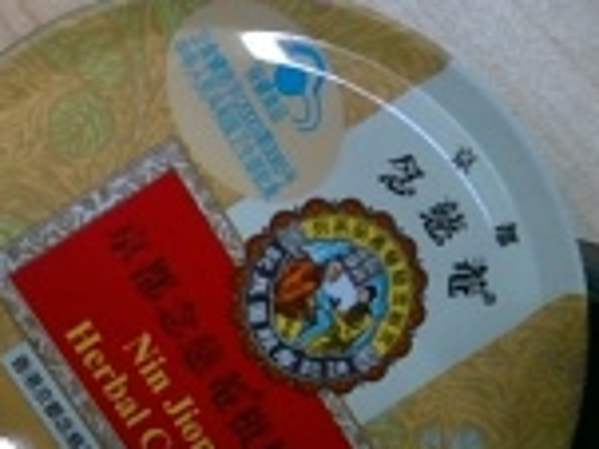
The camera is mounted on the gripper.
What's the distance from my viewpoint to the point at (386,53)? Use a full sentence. The distance between the lens and the point at (386,53) is 7.0 centimeters.
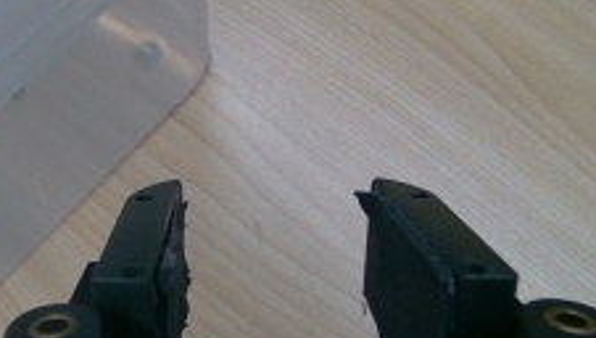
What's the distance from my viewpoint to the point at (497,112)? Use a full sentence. The distance between the lens and the point at (497,112) is 25.3 centimeters.
